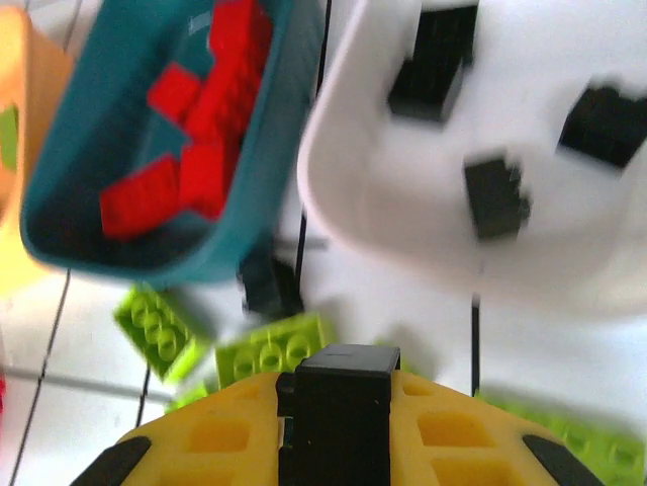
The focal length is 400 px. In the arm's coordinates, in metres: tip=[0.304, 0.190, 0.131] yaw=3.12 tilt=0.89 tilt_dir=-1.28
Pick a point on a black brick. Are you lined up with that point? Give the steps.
Black brick: at (344, 375)
Spot straight below the gripper: (332, 394)
Error right in the image ≈ 0.010 m
Error up in the image ≈ 0.003 m
Image right, in the arm's axes = (cos(yaw), sin(yaw)) = (cos(3.12), sin(3.12)) = (-1.000, 0.022)
Image up, in the arm's axes = (-sin(yaw), cos(yaw)) = (-0.022, -1.000)
Move = error right × image right + error up × image up = 0.010 × (-1.000, 0.022) + 0.003 × (-0.022, -1.000) = (-0.010, -0.003) m
New position = tip + move = (0.304, 0.190) + (-0.010, -0.003) = (0.294, 0.187) m
Distance to move = √((-0.010)² + (-0.003)²) = 0.010 m
Lined up (within 0.02 m)? 0.010 < 0.02, so yes
